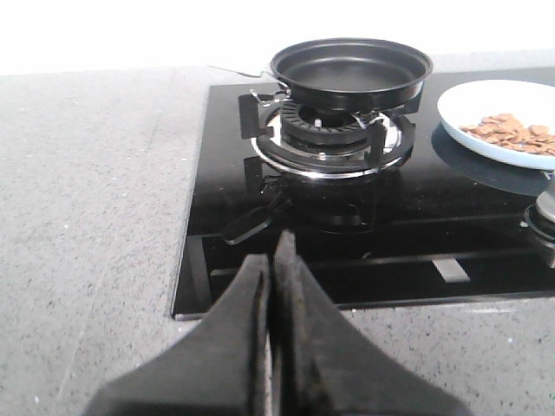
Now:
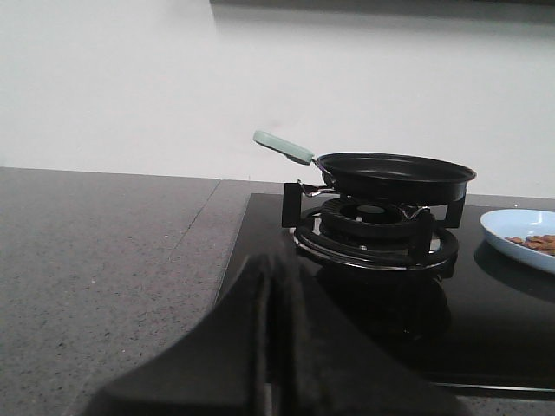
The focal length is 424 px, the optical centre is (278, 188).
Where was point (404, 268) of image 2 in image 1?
[360, 173]
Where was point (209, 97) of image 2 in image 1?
out of view
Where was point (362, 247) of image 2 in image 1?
[321, 154]
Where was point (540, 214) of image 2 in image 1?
[498, 86]
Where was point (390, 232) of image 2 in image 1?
[347, 137]
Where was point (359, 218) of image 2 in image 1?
[318, 122]
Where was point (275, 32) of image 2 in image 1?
out of view
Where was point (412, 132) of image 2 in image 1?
out of view
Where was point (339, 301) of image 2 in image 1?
[299, 220]
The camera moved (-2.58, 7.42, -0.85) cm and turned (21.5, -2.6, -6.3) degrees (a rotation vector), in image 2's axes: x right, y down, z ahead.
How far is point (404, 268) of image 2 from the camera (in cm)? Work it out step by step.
Same point in image 1: (360, 173)
Lens distortion: small
Without the rotation = (360, 173) rotated by (-21.5, 2.6, 6.3) degrees = (378, 350)
Shift in y = 350 − 268 = 82 px
Pixels from centre = 350 − 188 = 162 px
Depth = (focal length × move down − pixels from centre × move ahead) ÷ shift = (424 × 7.42 − 162 × (-0.85)) ÷ 82 = (3146.08 − (-137.7)) ÷ 82 = 3283.78 ÷ 82 = 40.0 cm
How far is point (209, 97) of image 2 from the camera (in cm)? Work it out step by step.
Same point in image 1: out of view, so can't triangulate
Estimated depth ≈ 71.7 cm
